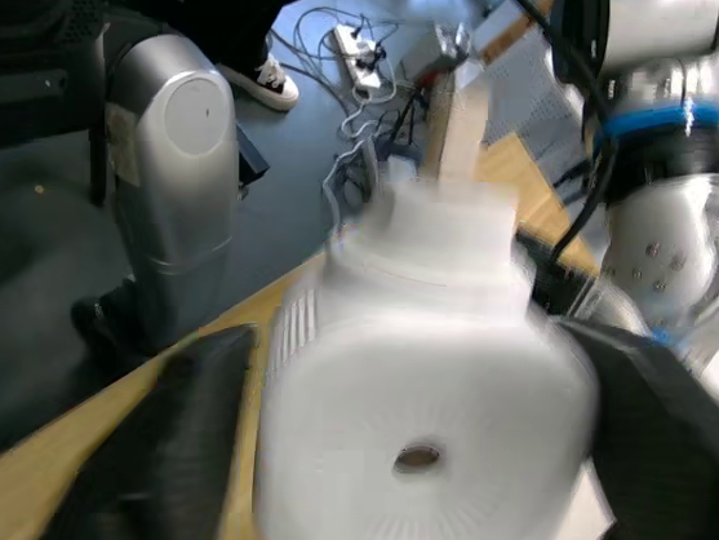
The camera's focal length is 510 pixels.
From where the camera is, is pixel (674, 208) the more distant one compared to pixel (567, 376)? Yes.
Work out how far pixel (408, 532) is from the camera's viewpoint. It's roughly 8.8 centimetres from the lens.
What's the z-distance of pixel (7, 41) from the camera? Close to 26.6 centimetres.
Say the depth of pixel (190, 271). I'd estimate 46.9 centimetres.
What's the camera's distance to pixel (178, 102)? 36.1 centimetres, roughly.
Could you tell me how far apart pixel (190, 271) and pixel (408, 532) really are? Straight line: 41.9 centimetres.
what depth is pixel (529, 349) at I'd estimate 7.7 centimetres.
